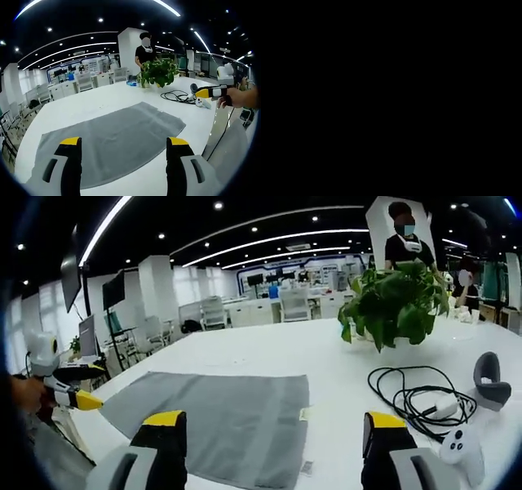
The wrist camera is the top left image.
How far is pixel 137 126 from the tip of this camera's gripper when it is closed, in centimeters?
26.7

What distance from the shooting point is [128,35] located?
9.744 ft

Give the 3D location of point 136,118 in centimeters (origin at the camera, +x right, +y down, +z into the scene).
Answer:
(4.4, 9.5, 43.8)

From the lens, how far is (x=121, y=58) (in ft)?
13.460

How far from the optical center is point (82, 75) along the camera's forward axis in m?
2.481

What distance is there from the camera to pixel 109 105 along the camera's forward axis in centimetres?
59.7

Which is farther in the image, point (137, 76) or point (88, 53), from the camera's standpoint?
point (88, 53)

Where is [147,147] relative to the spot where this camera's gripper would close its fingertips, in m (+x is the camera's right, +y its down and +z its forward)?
(0.073, 0.118, 0.144)

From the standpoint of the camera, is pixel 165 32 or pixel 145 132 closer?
pixel 145 132

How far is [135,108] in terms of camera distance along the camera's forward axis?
1.754 feet

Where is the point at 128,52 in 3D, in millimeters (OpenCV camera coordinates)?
(16, -2106, 3423)

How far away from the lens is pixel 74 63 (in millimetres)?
5192

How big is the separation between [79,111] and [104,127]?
0.932ft

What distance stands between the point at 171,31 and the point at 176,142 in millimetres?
5143

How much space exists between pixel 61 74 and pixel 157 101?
254.38 inches

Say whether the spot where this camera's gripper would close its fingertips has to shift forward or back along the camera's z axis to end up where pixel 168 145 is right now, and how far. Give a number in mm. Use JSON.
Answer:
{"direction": "back", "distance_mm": 38}

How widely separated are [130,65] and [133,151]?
368.9cm

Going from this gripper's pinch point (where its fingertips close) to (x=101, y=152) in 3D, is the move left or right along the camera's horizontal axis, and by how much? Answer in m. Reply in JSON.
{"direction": "left", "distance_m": 0.091}

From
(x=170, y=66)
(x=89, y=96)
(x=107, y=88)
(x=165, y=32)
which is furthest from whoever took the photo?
(x=165, y=32)

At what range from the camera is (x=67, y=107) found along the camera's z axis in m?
0.626

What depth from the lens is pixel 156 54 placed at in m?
1.676

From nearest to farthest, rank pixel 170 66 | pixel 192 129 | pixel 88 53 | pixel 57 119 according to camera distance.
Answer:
pixel 192 129 → pixel 57 119 → pixel 170 66 → pixel 88 53

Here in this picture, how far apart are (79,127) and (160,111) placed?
1.496ft

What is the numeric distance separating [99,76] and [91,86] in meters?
0.438

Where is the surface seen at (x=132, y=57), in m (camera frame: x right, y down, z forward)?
(0.168, -1.767, 3.315)

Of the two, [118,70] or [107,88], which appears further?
[118,70]

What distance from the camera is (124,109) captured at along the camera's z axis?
52.9 centimetres
